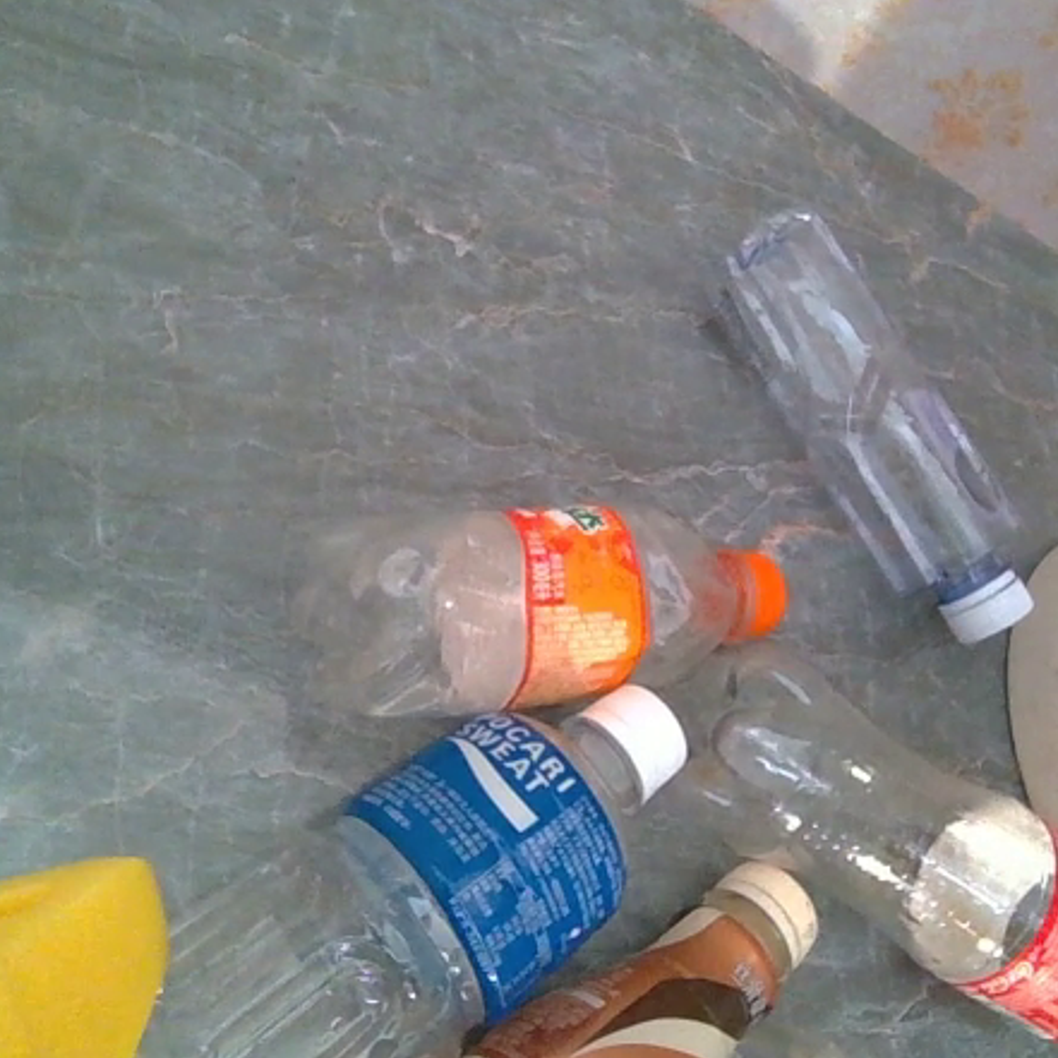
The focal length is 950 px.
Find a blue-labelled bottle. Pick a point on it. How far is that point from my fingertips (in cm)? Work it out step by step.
Where the fingertips would meet: at (621, 881), depth ≈ 9.4 cm
Blue-labelled bottle: at (490, 855), depth ≈ 21.2 cm
Forward = object depth − fingertip depth = 21.2 − 9.4 = 11.8 cm
Right of the fingertips ≈ -2.8 cm
Down from the fingertips ≈ 3.8 cm
Distance = √(forward² + right² + down²) = √(11.8² + (-2.8)² + 3.8²) = 12.7 cm
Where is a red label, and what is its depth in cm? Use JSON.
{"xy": [1049, 972], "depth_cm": 28.5}
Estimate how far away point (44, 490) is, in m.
0.257
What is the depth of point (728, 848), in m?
0.306
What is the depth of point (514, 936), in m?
0.211
